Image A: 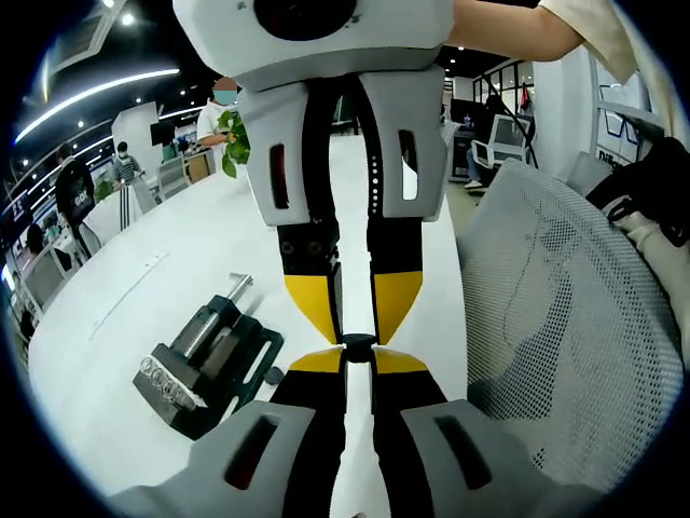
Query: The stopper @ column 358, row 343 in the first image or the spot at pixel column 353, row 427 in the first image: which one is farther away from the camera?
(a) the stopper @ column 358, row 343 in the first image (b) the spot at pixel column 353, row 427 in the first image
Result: b
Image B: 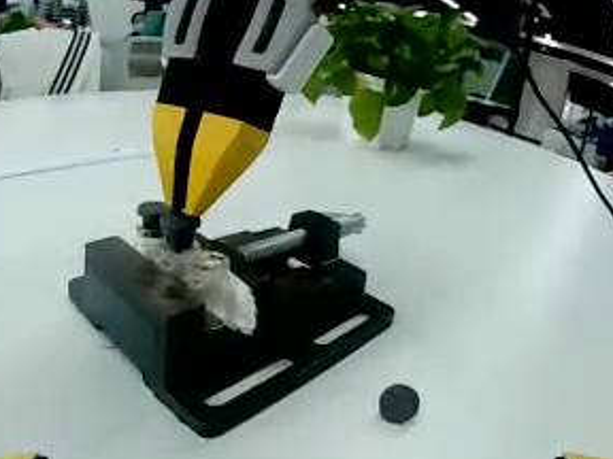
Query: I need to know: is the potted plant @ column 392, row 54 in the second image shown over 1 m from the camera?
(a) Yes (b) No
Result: b
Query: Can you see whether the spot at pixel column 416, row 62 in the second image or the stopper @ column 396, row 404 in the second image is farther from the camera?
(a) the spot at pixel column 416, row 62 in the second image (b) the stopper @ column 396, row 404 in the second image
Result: a
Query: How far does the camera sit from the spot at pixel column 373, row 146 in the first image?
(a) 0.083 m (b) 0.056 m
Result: a
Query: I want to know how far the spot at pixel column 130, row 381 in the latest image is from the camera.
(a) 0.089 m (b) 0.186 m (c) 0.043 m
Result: b
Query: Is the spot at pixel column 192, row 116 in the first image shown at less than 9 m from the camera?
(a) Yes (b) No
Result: a
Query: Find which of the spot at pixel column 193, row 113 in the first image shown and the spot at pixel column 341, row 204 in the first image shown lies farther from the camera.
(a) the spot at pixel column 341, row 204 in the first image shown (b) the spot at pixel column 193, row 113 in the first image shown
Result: b
